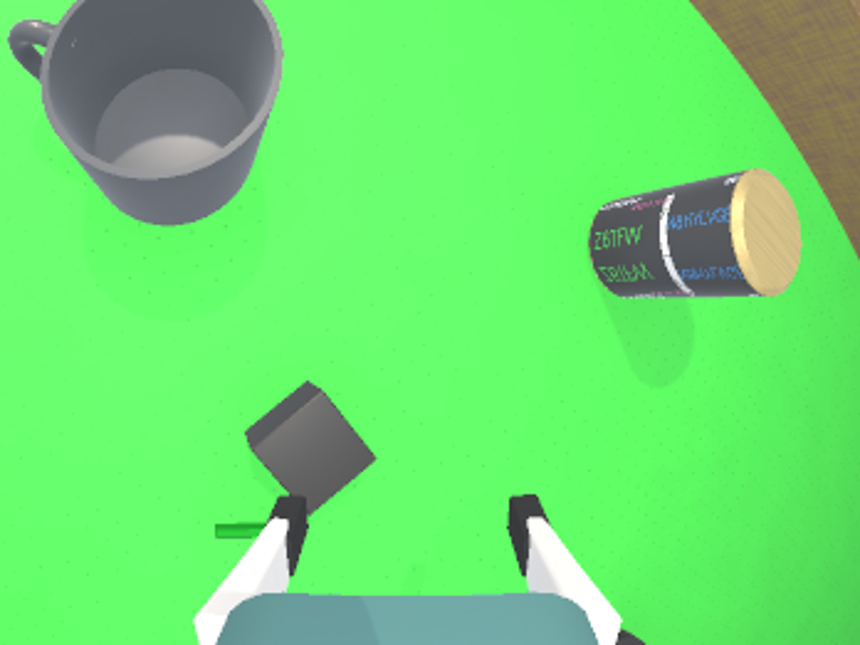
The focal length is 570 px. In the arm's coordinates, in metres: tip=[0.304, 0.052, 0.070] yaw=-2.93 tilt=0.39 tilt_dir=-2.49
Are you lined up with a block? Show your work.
Block: at (310, 446)
Where the gripper would land: (340, 450)
Offset right in the image ≈ -0.013 m
Offset up in the image ≈ 0.004 m
Image right, in the arm's axes = (cos(yaw), sin(yaw)) = (cos(-2.93), sin(-2.93)) = (-0.978, -0.210)
Image up, in the arm's axes = (-sin(yaw), cos(yaw)) = (0.210, -0.978)
Move = offset right × image right + offset up × image up = -0.013 × (-0.978, -0.210) + 0.004 × (0.210, -0.978) = (0.014, -0.001) m
Goal = tip + move = (0.304, 0.052) + (0.014, -0.001) = (0.318, 0.051) m
Distance to move = √(0.014² + (-0.001)²) = 0.014 m
Lined up (within 0.02 m)? 0.014 < 0.02, so yes
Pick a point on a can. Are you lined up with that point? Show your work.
Can: at (700, 240)
Where the gripper would land: (340, 450)
Offset right in the image ≈ 0.170 m
Offset up in the image ≈ 0.100 m
Image right, in the arm's axes = (cos(yaw), sin(yaw)) = (cos(-2.93), sin(-2.93)) = (-0.978, -0.210)
Image up, in the arm's axes = (-sin(yaw), cos(yaw)) = (0.210, -0.978)
Move = offset right × image right + offset up × image up = 0.170 × (-0.978, -0.210) + 0.100 × (0.210, -0.978) = (-0.145, -0.134) m
Goal = tip + move = (0.304, 0.052) + (-0.145, -0.134) = (0.159, -0.082) m
Distance to move = √((-0.145)² + (-0.134)²) = 0.197 m
Lined up (within 0.02 m)? 0.197 ≥ 0.02, so no
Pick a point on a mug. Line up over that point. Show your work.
Mug: at (159, 85)
Where the gripper would land: (340, 450)
Offset right in the image ≈ -0.086 m
Offset up in the image ≈ 0.182 m
Image right, in the arm's axes = (cos(yaw), sin(yaw)) = (cos(-2.93), sin(-2.93)) = (-0.978, -0.210)
Image up, in the arm's axes = (-sin(yaw), cos(yaw)) = (0.210, -0.978)
Move = offset right × image right + offset up × image up = -0.086 × (-0.978, -0.210) + 0.182 × (0.210, -0.978) = (0.122, -0.160) m
Goal = tip + move = (0.304, 0.052) + (0.122, -0.160) = (0.426, -0.108) m
Distance to move = √(0.122² + (-0.160)²) = 0.201 m
Lined up already (within 0.02 m)? 0.201 ≥ 0.02, so no
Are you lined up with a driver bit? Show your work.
Driver bit: at (238, 530)
Where the gripper would land: (340, 450)
Offset right in the image ≈ -0.047 m
Offset up in the image ≈ -0.047 m
Image right, in the arm's axes = (cos(yaw), sin(yaw)) = (cos(-2.93), sin(-2.93)) = (-0.978, -0.210)
Image up, in the arm's axes = (-sin(yaw), cos(yaw)) = (0.210, -0.978)
Move = offset right × image right + offset up × image up = -0.047 × (-0.978, -0.210) + (-0.047) × (0.210, -0.978) = (0.036, 0.056) m
Goal = tip + move = (0.304, 0.052) + (0.036, 0.056) = (0.340, 0.108) m
Distance to move = √(0.036² + 0.056²) = 0.067 m
Lined up (within 0.02 m)? 0.067 ≥ 0.02, so no
